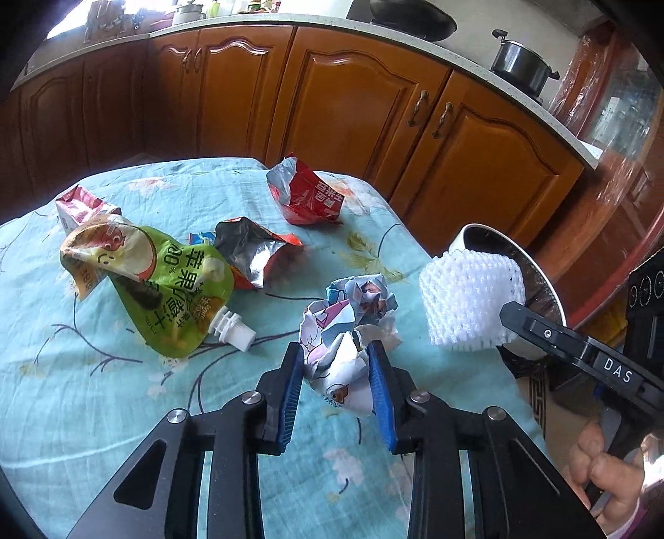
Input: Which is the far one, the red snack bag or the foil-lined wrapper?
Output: the red snack bag
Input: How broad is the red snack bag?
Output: 0.047 m
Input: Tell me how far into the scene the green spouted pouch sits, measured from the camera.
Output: 0.130 m
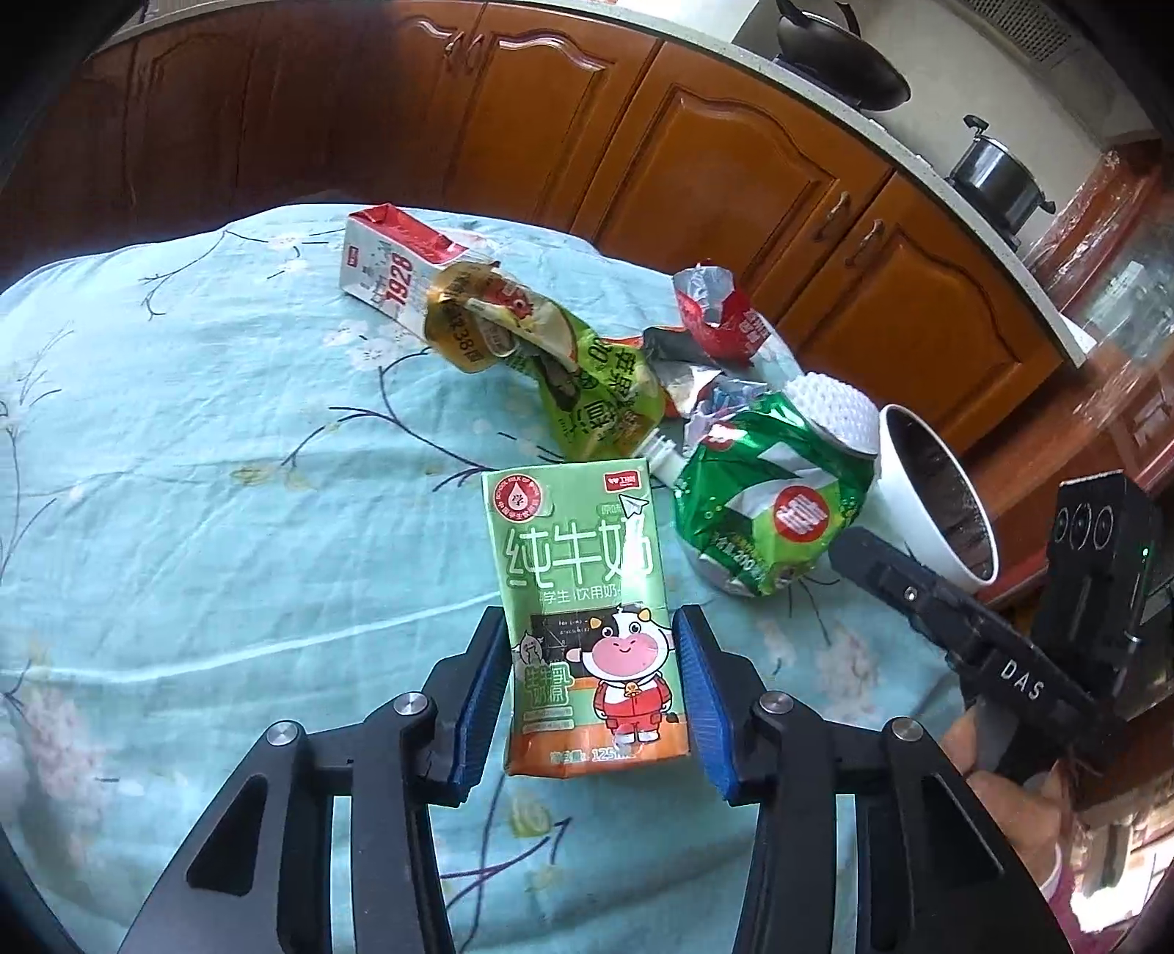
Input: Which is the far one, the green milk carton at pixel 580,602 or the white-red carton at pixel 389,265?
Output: the white-red carton
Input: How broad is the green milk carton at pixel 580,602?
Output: 0.039 m
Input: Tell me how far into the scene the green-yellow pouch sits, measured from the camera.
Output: 0.205 m
